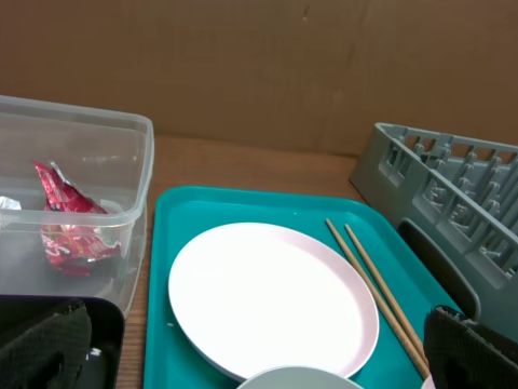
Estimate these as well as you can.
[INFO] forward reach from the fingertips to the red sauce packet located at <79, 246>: 5 inches
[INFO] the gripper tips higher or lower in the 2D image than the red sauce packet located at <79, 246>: lower
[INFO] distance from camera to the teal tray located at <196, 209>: 17 inches
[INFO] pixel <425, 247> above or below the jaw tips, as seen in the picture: above
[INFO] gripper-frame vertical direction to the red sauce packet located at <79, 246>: down
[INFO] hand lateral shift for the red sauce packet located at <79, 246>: left 5 inches
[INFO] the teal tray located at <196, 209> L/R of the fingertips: left
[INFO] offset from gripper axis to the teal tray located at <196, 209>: left 3 inches, down 5 inches
